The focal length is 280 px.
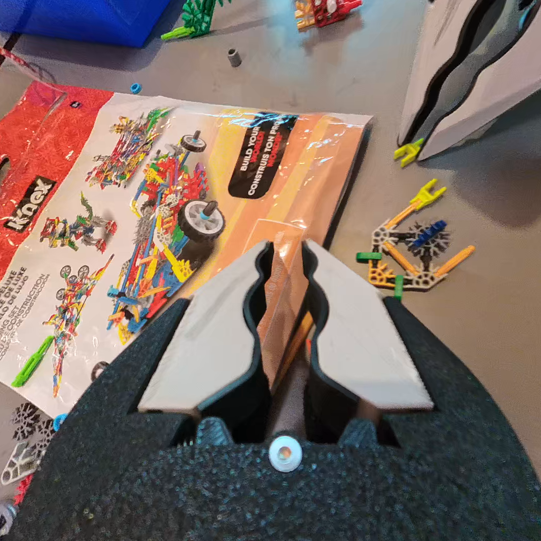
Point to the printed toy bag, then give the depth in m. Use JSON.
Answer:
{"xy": [158, 198], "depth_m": 0.220}

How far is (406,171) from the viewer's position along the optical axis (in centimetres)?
17.1

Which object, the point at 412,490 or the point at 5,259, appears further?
the point at 5,259

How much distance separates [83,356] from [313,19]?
0.302 metres

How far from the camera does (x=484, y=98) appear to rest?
127mm

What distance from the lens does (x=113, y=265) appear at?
8.55 inches

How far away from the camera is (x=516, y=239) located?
0.141 m

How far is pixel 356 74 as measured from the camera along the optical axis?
0.664 feet

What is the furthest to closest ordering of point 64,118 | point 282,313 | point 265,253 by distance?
point 64,118 > point 282,313 > point 265,253

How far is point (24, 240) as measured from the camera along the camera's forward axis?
9.95 inches

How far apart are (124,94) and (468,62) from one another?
281mm

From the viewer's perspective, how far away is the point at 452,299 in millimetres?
144

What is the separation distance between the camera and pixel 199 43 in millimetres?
265

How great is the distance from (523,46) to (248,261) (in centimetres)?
14.5

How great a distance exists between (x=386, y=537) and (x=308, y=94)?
24.2cm

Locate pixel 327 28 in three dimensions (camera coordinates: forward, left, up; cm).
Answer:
(22.3, -4.6, 19.1)

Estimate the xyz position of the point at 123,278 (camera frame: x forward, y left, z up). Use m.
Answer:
(0.208, 0.102, -0.006)

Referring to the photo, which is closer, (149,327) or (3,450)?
(149,327)
